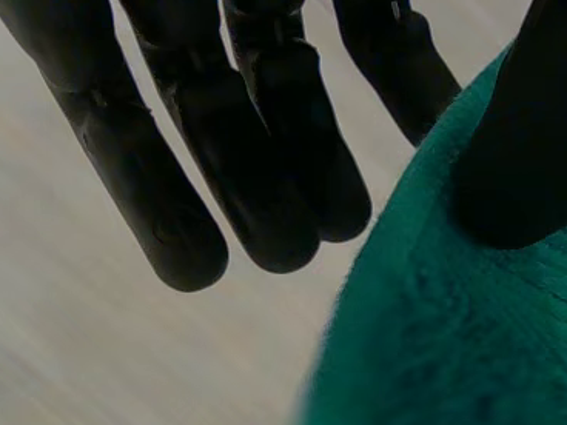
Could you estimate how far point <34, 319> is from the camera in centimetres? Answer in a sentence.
The range from the camera to point <34, 319> is 58.8 centimeters.
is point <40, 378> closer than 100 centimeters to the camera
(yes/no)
yes
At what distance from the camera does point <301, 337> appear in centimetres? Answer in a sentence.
Point <301, 337> sits 61.3 centimeters from the camera.
